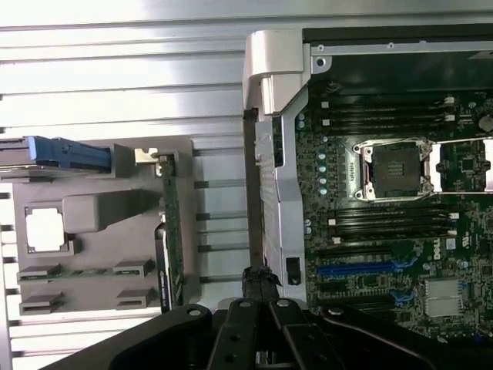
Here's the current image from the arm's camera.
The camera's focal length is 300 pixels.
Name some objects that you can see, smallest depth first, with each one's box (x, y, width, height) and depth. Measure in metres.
green expansion card: [18, 268, 121, 15]; 0.354 m
green motherboard: [296, 82, 197, 260]; 0.364 m

